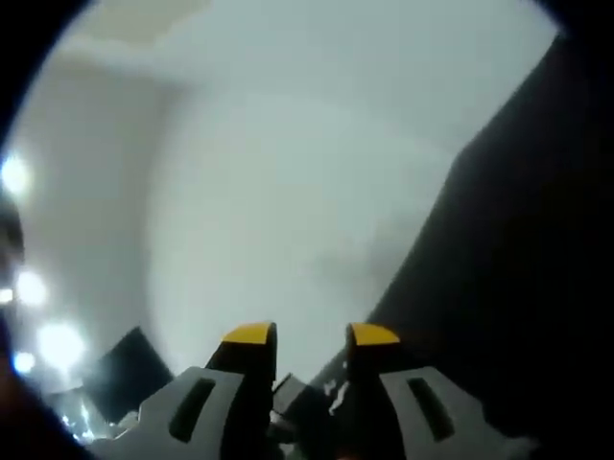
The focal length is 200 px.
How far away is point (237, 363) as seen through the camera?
67 millimetres

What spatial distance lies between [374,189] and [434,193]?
0.184 m

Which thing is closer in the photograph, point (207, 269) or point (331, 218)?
point (331, 218)

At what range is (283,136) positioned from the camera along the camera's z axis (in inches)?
26.73

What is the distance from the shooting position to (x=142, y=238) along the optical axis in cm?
119.6

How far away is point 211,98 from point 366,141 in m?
0.873

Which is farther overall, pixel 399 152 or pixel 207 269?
pixel 207 269

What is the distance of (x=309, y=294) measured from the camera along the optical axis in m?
0.700

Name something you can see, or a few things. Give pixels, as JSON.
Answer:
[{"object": "black tabletop", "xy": [518, 287]}]

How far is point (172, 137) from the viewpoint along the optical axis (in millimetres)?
1006

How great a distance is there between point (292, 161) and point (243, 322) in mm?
754

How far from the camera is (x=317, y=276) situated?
26.79 inches

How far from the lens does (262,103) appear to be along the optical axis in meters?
0.701

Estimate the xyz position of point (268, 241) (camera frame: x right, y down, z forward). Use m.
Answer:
(-0.151, 0.040, 0.748)

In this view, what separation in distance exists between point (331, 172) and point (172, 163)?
103.2cm

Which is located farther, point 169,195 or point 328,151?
point 169,195

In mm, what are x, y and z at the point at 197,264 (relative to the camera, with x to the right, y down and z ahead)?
(-600, 177, 964)

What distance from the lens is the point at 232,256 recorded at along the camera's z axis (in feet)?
2.747
